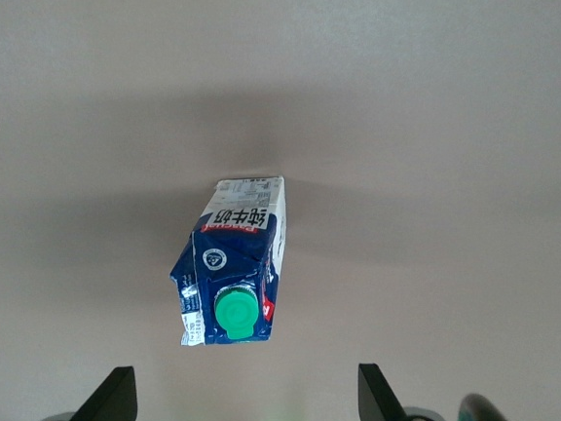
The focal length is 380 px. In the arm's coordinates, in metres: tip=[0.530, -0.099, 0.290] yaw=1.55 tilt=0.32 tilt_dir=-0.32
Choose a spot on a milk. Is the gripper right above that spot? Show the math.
Milk: pixel (235, 275)
Going straight down, the gripper lands at: (276, 220)
Gap right in the picture ≈ -0.024 m
Gap up in the picture ≈ -0.012 m
Picture right, in the arm's axes = (cos(yaw), sin(yaw)) = (cos(1.55), sin(1.55)) = (0.021, 1.000)
Picture up, in the arm's axes = (-sin(yaw), cos(yaw)) = (-1.000, 0.021)
Move = gap right * picture right + gap up * picture up = -0.024 * (0.021, 1.000) + (-0.012) * (-1.000, 0.021) = (0.011, -0.024) m
Goal = tip + move = (0.530, -0.099) + (0.011, -0.024) = (0.541, -0.123) m
Length of the move = sqrt(0.011^2 + (-0.024)^2) = 0.026 m
Lined up (within 0.02 m)? 0.026 >= 0.02, so no
